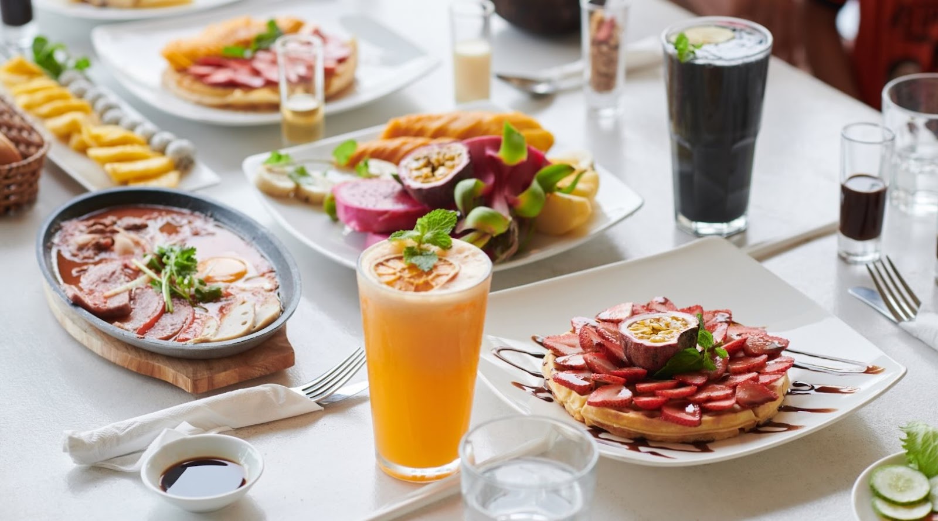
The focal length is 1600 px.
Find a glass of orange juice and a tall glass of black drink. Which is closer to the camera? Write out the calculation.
Glass of orange juice: pixel (421, 353), depth ≈ 89.7 cm
Tall glass of black drink: pixel (714, 117), depth ≈ 117.2 cm
Depths: 89.7 < 117.2
Answer: glass of orange juice
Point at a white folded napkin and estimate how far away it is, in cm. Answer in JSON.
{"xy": [184, 422], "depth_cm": 97.2}
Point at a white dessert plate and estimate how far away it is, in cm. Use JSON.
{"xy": [689, 287], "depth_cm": 111.8}
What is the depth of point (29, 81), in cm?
146.5
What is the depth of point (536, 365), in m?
1.013
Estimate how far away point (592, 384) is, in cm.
95.4
